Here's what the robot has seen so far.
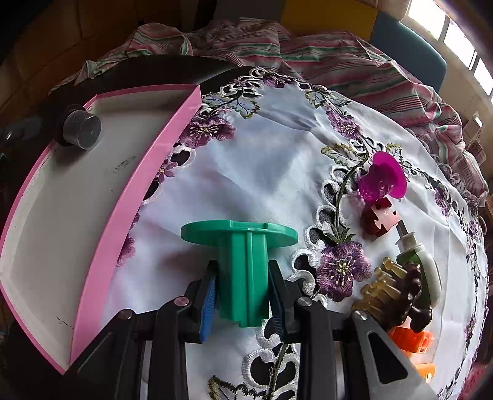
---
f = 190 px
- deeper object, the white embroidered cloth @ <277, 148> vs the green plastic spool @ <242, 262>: white embroidered cloth
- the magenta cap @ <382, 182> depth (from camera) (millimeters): 148
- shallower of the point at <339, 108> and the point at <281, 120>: point at <281, 120>
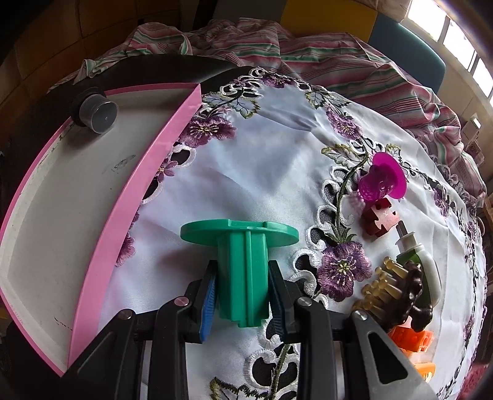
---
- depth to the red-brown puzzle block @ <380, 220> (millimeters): 146
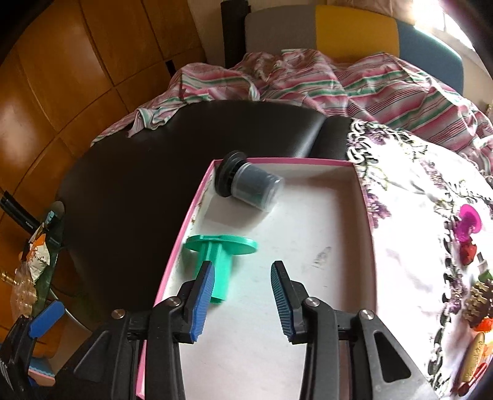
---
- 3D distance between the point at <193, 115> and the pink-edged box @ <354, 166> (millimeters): 413
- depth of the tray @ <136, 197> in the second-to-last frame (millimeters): 121
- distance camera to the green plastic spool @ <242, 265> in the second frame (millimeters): 97
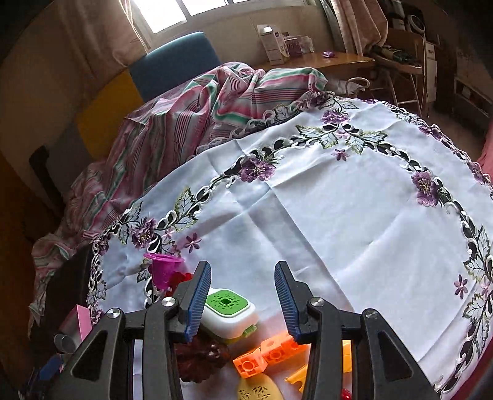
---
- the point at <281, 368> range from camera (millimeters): 131
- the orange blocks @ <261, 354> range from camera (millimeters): 126
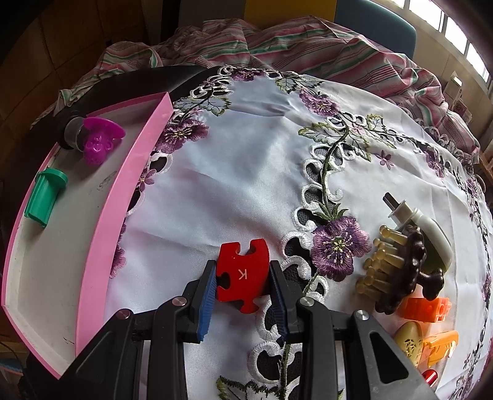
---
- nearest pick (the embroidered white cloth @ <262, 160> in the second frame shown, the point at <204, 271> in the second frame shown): point at <204, 271> in the second frame shown
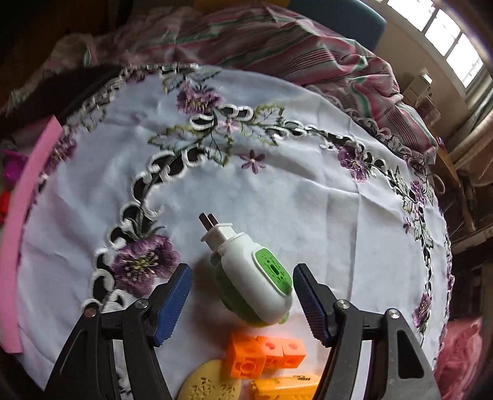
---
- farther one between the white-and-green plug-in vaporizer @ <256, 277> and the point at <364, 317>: white-and-green plug-in vaporizer @ <256, 277>
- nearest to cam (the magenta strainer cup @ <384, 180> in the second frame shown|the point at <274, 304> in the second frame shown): point at <274, 304> in the second frame shown
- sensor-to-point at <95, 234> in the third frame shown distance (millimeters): 269
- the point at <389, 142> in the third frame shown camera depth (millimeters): 248
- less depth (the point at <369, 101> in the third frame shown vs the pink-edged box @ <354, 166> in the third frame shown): pink-edged box @ <354, 166> in the third frame shown
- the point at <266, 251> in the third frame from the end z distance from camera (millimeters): 214
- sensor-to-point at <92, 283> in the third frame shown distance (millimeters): 211
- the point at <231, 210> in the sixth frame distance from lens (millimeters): 168
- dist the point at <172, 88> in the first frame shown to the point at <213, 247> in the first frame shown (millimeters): 192
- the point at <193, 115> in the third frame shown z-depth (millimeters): 438
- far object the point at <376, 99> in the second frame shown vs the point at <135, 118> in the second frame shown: point at <376, 99> in the second frame shown
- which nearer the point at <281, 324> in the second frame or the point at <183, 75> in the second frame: point at <281, 324> in the second frame
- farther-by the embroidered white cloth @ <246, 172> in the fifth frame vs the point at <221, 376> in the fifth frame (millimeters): 73
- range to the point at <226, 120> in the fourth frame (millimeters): 378
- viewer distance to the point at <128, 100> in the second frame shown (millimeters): 189
